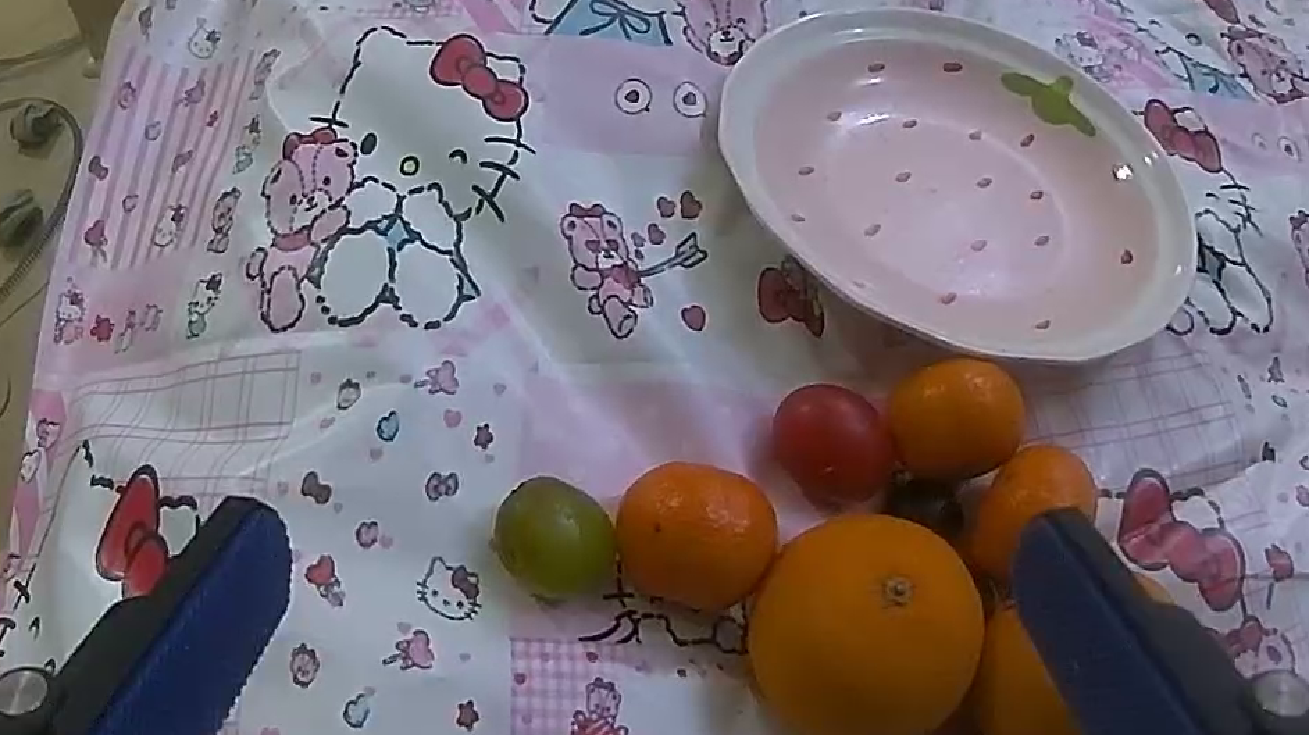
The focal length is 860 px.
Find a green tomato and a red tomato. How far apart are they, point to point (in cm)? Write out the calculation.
Green tomato: pixel (555, 530), depth ~ 21.1 cm
Red tomato: pixel (833, 442), depth ~ 24.3 cm
Difference across the image ~ 7.9 cm
Depth difference = 24.3 - 21.1 = 3.2 cm
Straight-line distance = sqrt(difference across the image**2 + depth difference**2) = sqrt(7.9**2 + 3.2**2) = 8.5 cm
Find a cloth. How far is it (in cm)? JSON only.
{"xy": [392, 248], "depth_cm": 27.0}
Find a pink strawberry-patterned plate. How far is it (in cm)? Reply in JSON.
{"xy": [956, 179], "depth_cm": 34.1}
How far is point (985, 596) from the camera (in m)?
0.226
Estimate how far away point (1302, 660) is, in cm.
20.0
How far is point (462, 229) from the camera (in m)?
0.288
